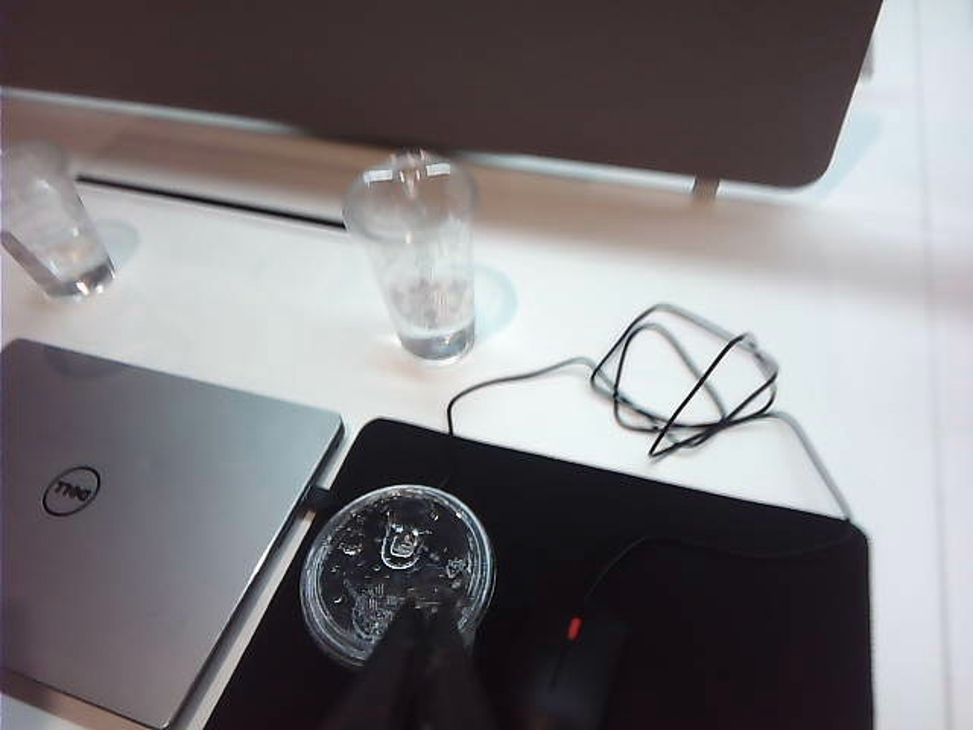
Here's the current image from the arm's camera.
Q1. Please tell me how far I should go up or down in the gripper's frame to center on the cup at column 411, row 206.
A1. 75 mm down

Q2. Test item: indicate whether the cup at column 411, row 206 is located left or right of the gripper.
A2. left

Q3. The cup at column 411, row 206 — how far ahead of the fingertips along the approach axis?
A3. around 400 mm

